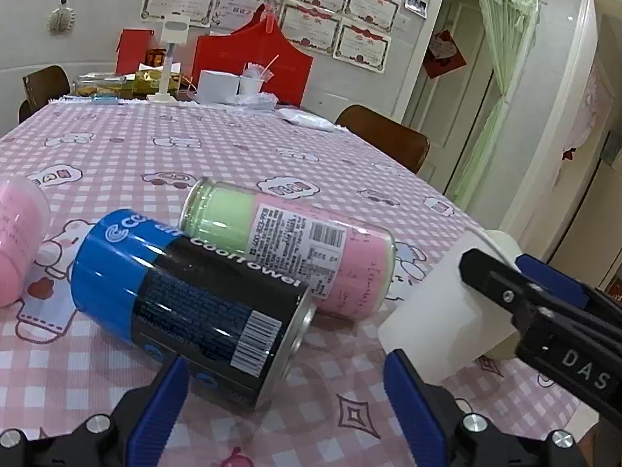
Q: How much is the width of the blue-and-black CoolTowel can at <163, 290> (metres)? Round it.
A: 0.06
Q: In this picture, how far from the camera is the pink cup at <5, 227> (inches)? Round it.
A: 6
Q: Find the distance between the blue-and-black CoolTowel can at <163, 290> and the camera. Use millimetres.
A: 131
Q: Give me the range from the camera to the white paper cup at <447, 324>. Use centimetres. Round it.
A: 16
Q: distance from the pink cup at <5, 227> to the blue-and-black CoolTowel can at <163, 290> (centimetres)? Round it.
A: 12
